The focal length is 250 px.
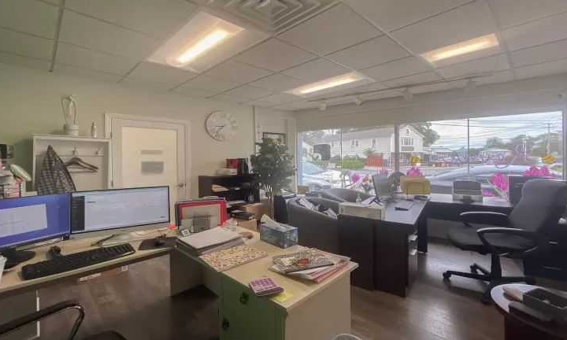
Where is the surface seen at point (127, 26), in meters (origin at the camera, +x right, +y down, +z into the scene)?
(-1.31, -1.21, 2.09)

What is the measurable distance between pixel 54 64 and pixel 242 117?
288cm

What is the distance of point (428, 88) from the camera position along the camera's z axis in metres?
4.07

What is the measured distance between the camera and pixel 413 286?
266 centimetres

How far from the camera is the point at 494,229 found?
91.1 inches

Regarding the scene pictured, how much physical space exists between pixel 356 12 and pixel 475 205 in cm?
287

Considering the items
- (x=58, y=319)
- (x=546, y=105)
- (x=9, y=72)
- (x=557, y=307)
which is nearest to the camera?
(x=557, y=307)

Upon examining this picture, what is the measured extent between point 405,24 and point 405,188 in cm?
236

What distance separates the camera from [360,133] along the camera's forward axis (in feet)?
17.5

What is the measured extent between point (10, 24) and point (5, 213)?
1648 millimetres

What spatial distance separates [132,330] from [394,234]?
8.22 feet

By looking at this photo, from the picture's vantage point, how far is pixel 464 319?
6.99ft

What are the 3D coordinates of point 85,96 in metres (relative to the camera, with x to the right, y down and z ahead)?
(-2.68, -0.99, 3.37)

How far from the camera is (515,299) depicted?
151 cm

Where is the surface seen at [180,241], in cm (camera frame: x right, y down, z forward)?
(-74, 51, 179)

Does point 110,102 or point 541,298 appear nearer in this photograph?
point 541,298

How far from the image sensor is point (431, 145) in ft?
14.8

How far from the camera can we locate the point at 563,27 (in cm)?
212

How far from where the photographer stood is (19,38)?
7.45ft

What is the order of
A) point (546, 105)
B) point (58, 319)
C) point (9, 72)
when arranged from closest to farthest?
point (58, 319), point (9, 72), point (546, 105)

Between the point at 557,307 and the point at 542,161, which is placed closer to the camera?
the point at 557,307

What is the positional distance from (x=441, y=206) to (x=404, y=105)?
2041 mm

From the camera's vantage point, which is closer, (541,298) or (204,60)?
(541,298)
